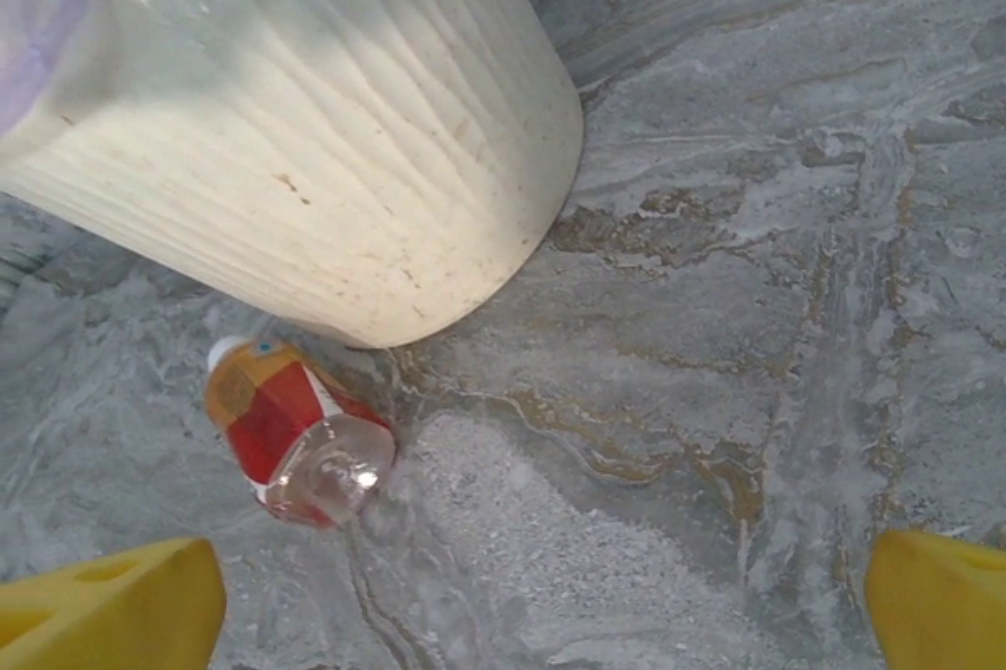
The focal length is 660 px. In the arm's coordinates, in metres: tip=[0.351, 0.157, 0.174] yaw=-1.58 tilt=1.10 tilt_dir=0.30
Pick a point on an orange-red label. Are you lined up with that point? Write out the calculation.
Orange-red label: at (265, 394)
Going straight down, the gripper lands at: (797, 656)
Error right in the picture ≈ -0.199 m
Error up in the picture ≈ 0.116 m
Picture right, in the arm's axes = (cos(yaw), sin(yaw)) = (cos(-1.58), sin(-1.58)) = (-0.009, -1.000)
Picture up, in the arm's axes = (-sin(yaw), cos(yaw)) = (1.000, -0.009)
Move = error right · picture right + error up · picture up = -0.199 · (-0.009, -1.000) + 0.116 · (1.000, -0.009) = (0.118, 0.198) m
New position = tip + move = (0.351, 0.157) + (0.118, 0.198) = (0.469, 0.355) m
Distance to move = √(0.118² + 0.198²) = 0.230 m
Lined up (within 0.02 m)? 0.230 ≥ 0.02, so no
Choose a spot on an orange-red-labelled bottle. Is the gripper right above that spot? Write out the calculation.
Orange-red-labelled bottle: at (311, 446)
Going straight down, the gripper lands at: (797, 656)
Error right in the picture ≈ -0.171 m
Error up in the picture ≈ 0.086 m
Picture right, in the arm's axes = (cos(yaw), sin(yaw)) = (cos(-1.58), sin(-1.58)) = (-0.009, -1.000)
Picture up, in the arm's axes = (-sin(yaw), cos(yaw)) = (1.000, -0.009)
Move = error right · picture right + error up · picture up = -0.171 · (-0.009, -1.000) + 0.086 · (1.000, -0.009) = (0.088, 0.170) m
New position = tip + move = (0.351, 0.157) + (0.088, 0.170) = (0.439, 0.327) m
Distance to move = √(0.088² + 0.170²) = 0.191 m
Lined up (within 0.02 m)? 0.191 ≥ 0.02, so no
